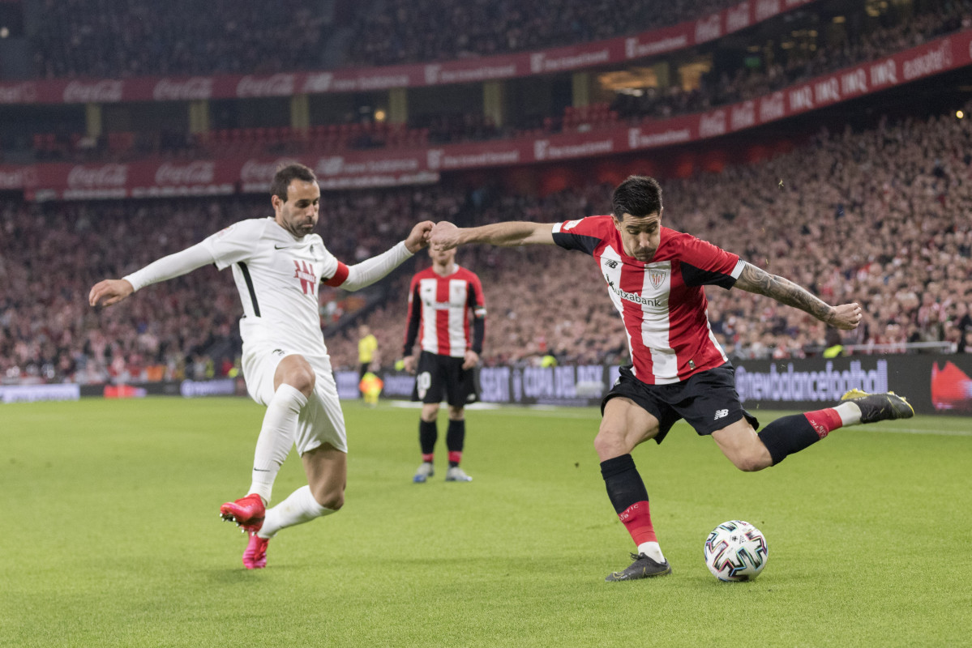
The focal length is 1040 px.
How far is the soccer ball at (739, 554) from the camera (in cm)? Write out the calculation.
Endpoints: (703, 550), (768, 550)
Physical size ≈ 30.7 cm
Apparent size = 768 - 703 = 65 px
Depth = focal length * physical size / apparent size = 1040 * 30.7 / 65 = 491.2 cm
